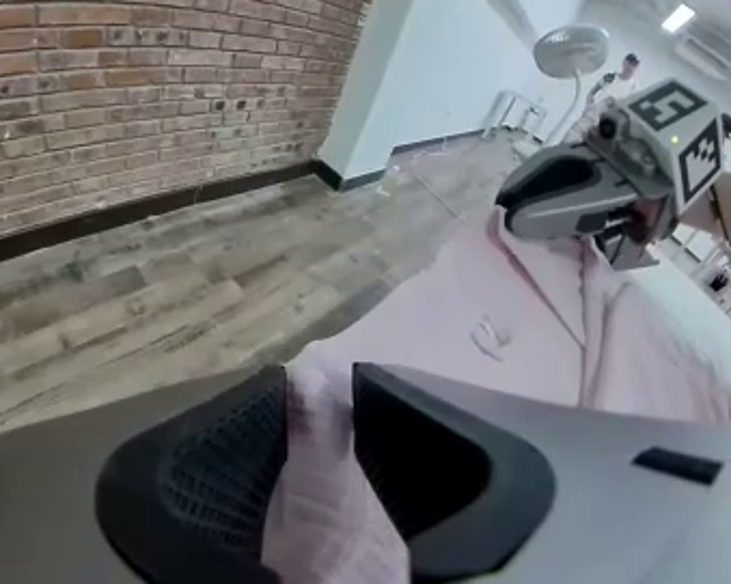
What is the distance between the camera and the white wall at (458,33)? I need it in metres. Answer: 1.79 metres
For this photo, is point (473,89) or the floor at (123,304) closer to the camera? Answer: the floor at (123,304)
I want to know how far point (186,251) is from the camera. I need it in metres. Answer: 1.04 metres
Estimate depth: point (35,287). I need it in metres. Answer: 0.69 metres
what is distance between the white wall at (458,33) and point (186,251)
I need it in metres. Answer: 2.22 metres
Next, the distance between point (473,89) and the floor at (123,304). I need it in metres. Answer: 3.29 metres
